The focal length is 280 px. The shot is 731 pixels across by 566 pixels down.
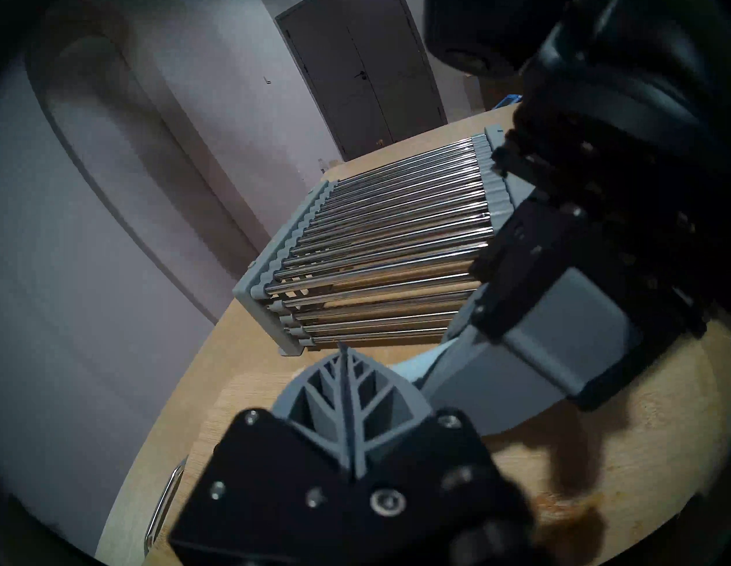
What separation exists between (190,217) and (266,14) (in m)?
3.31

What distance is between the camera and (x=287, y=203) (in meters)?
2.26

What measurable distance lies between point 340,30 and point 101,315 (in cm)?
397.8

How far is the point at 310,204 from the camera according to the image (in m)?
0.32

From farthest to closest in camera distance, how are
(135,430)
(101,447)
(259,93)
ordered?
(259,93) > (135,430) > (101,447)

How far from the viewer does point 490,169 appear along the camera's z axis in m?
0.22

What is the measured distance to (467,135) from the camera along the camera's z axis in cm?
56.6

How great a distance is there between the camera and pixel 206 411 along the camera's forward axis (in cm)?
26.0

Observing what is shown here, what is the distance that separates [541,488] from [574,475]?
16 millimetres

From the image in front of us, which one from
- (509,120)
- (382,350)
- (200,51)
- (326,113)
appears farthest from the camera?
(326,113)

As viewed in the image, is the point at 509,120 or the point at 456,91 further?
the point at 456,91

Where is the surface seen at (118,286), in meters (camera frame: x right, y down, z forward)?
(-1.006, 0.016, 1.005)

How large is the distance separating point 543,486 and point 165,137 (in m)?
2.17

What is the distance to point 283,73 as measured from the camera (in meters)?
3.07

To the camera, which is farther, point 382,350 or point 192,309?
point 192,309

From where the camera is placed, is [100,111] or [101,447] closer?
[101,447]

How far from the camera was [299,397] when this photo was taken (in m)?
0.08

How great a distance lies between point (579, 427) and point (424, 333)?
116 millimetres

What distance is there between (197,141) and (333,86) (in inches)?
106.84

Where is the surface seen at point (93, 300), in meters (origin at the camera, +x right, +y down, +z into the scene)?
(-1.036, 0.069, 0.899)

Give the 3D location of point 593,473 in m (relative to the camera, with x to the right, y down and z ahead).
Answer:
(0.104, 0.086, 0.103)

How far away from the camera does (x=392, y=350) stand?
0.757ft

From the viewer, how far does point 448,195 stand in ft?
0.71
